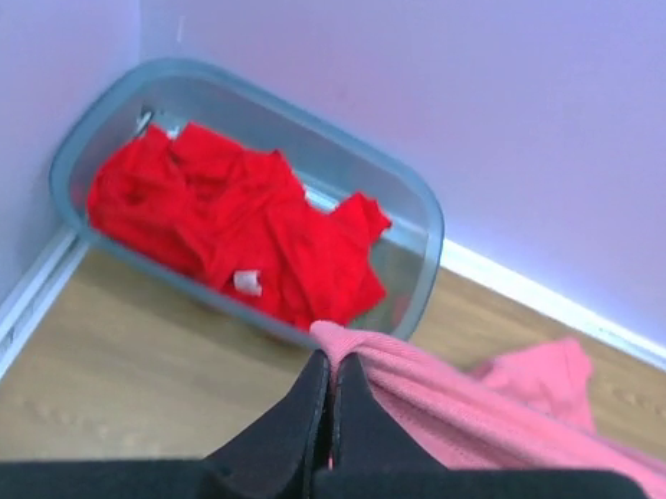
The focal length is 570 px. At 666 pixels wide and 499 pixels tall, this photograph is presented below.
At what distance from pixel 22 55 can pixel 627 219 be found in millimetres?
569

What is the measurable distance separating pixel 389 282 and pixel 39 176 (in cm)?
35.9

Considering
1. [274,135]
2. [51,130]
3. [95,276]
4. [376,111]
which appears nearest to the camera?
[51,130]

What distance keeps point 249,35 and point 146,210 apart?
19.9cm

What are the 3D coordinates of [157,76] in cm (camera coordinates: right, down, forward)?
(-17.9, -17.6, 59.8)

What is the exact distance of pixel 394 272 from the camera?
25.19 inches

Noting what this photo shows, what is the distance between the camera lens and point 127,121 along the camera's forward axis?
59.1cm

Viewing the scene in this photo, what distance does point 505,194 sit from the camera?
615mm

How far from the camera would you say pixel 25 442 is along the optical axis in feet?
1.484

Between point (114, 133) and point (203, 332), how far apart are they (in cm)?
21.7

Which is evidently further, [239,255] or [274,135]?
[274,135]

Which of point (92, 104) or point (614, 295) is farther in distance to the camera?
point (614, 295)

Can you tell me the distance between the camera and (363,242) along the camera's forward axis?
61.9cm

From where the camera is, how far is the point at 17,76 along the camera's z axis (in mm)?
421

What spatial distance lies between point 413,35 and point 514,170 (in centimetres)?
17.6

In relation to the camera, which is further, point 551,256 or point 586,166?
point 551,256

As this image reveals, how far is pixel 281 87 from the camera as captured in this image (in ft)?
1.983

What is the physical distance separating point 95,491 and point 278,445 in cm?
5.4

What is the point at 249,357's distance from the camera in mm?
547

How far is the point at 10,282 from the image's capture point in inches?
20.93

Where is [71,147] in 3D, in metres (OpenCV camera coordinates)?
(-0.233, -0.090, 0.518)

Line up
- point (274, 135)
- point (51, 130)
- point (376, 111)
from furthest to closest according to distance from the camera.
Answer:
point (274, 135), point (376, 111), point (51, 130)

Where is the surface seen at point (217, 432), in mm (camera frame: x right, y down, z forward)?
(-104, 165, 501)
